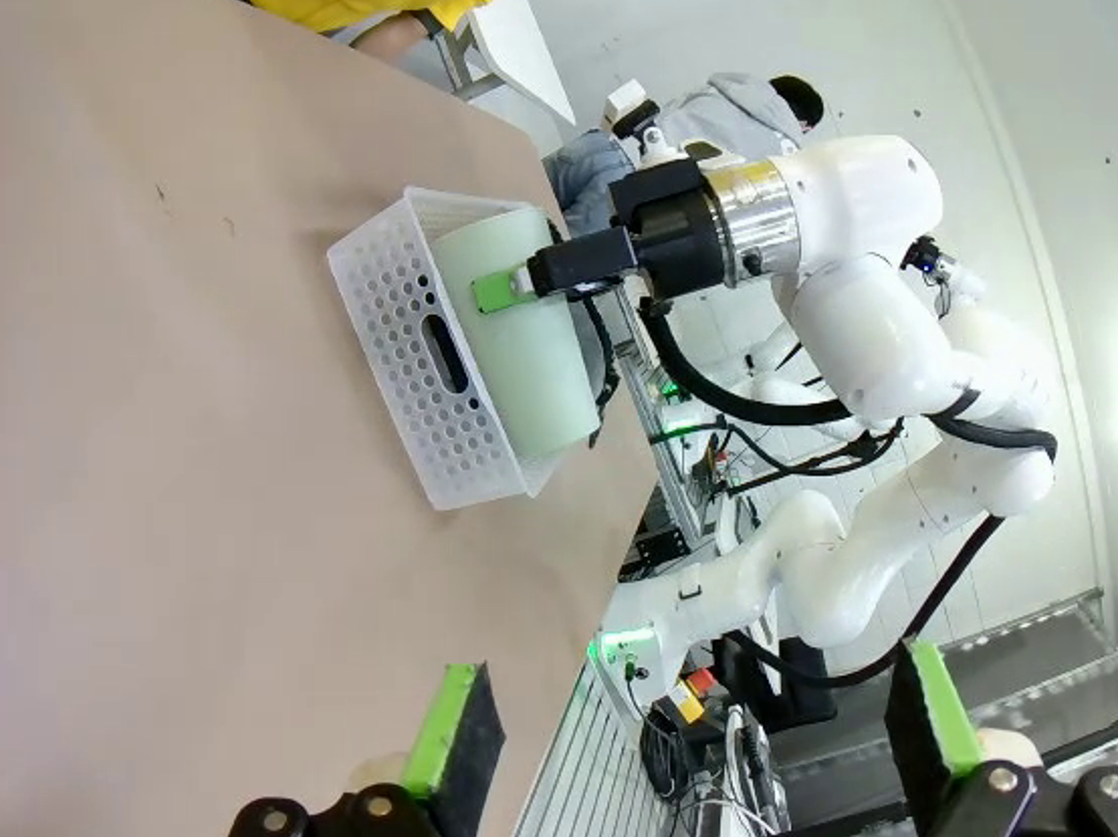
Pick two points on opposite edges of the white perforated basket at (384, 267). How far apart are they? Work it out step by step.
Actual span ≈ 21.0 cm
Edge pixels: (421, 190), (464, 504)
Span in the image = √((464 - 421)² + (504 - 190)²) = 317 px
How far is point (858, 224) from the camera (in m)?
0.483
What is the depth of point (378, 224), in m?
0.423
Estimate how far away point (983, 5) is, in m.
2.518
